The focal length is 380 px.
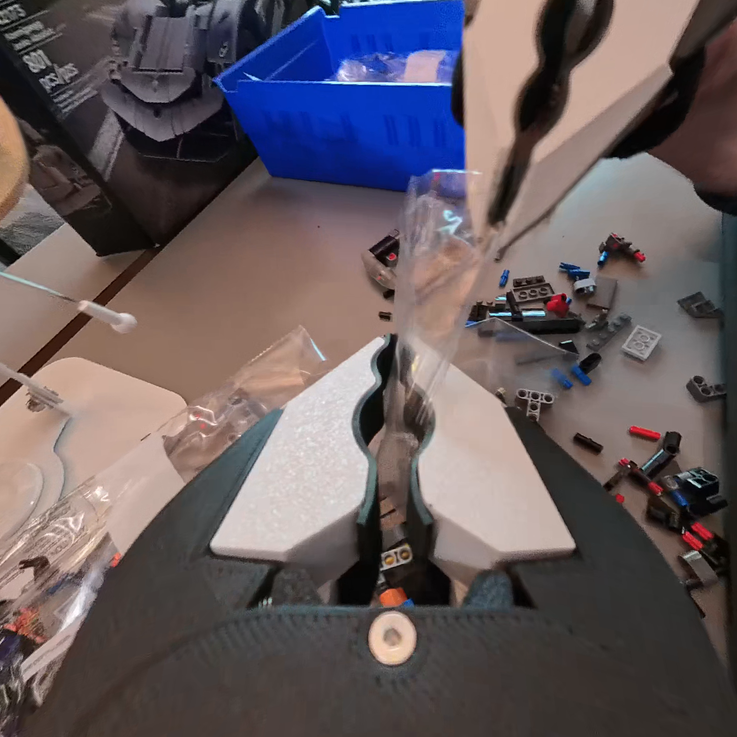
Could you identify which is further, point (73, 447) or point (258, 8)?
point (258, 8)

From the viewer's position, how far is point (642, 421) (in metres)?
0.218

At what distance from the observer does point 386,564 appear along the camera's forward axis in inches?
7.11

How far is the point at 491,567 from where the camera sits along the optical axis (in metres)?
0.060

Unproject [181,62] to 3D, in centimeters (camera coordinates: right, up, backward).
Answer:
(-18.5, 30.6, -39.9)

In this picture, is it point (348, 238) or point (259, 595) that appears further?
point (348, 238)

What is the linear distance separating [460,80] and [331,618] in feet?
0.553

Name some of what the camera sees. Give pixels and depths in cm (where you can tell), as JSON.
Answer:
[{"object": "clear plastic bag", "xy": [425, 296]}, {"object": "blue bin", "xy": [360, 130], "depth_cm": 36.2}]

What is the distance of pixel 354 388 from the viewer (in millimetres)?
102

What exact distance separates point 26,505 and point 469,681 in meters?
0.321

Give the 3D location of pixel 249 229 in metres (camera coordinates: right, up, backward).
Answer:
(-0.125, 0.149, -0.419)

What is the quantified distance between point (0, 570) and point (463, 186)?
0.304m

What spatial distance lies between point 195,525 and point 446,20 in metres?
0.564

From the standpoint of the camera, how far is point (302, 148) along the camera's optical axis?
41.2 centimetres

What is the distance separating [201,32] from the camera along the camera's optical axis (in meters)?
0.407

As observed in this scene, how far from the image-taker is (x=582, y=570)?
0.189 feet

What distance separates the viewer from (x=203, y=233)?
43.0 cm

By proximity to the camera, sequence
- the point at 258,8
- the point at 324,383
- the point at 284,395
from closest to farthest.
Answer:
the point at 324,383 → the point at 284,395 → the point at 258,8
